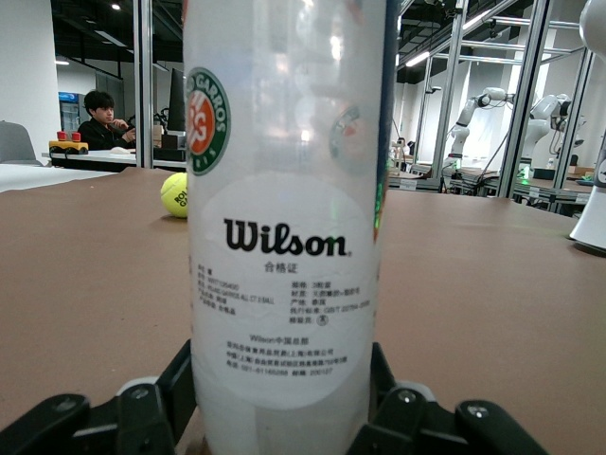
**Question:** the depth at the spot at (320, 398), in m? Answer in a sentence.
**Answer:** The scene depth at the spot at (320, 398) is 0.108m.

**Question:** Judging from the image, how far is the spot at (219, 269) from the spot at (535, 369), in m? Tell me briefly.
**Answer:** Straight-line distance, the spot at (219, 269) to the spot at (535, 369): 0.218m.

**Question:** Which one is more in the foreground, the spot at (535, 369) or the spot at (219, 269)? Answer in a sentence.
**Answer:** Looking at the spot at (535, 369) and the spot at (219, 269), the camera sits closer to the spot at (219, 269).

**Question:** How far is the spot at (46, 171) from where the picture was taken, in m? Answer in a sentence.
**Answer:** The spot at (46, 171) sits 1.068m from the camera.

